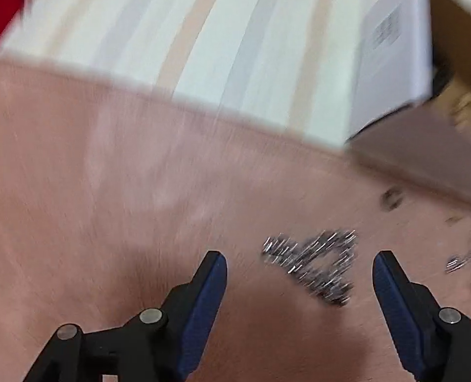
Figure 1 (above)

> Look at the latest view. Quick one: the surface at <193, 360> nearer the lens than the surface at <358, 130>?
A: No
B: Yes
B: Yes
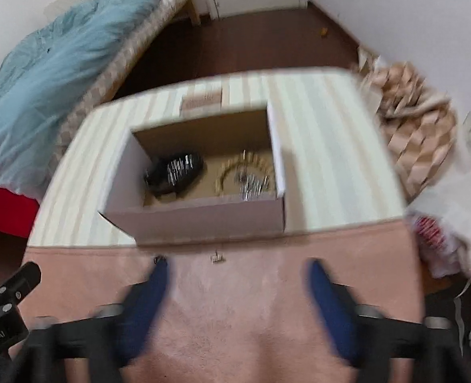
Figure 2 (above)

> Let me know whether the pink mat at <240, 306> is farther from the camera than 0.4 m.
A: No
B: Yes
A: No
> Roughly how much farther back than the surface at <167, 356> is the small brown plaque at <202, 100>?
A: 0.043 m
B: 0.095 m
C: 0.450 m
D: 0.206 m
D: 0.206 m
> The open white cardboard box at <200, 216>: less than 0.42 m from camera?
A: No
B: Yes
B: Yes
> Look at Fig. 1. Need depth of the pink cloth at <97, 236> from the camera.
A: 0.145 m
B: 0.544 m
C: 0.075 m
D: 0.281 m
A: 0.145 m
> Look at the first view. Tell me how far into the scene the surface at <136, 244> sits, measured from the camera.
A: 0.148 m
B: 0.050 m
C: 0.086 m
A: 0.148 m
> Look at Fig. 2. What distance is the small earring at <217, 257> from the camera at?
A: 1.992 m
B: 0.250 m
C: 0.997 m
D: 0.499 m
B: 0.250 m
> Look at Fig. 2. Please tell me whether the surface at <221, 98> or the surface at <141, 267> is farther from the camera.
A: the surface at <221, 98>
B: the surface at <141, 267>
A: the surface at <221, 98>
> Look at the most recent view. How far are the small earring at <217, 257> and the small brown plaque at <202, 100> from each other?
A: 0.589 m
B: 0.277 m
B: 0.277 m
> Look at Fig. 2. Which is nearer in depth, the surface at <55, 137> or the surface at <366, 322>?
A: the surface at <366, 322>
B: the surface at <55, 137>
A: the surface at <366, 322>
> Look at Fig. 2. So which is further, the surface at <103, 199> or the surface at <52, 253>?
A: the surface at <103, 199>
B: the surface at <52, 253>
B: the surface at <52, 253>
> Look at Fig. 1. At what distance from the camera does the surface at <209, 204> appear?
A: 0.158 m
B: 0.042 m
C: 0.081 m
A: 0.158 m
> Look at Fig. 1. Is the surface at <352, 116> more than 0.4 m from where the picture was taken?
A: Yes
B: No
B: No
